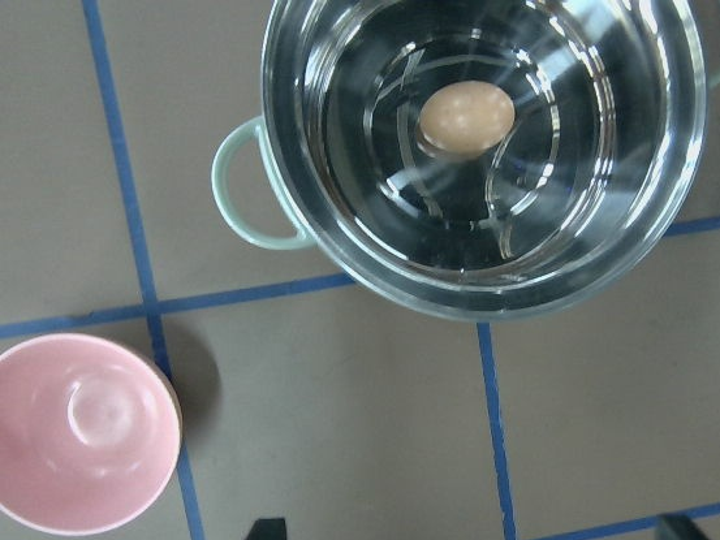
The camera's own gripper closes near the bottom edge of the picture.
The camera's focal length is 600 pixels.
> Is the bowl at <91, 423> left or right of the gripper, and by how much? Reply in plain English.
To line the gripper up with the bowl at <91, 423>, it needs to move 9.8 inches left.
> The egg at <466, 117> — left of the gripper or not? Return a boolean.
false
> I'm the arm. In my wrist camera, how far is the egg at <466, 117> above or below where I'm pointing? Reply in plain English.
Seen from the wrist camera, the egg at <466, 117> sits off the gripper axis vertically, at 6.1 inches up.
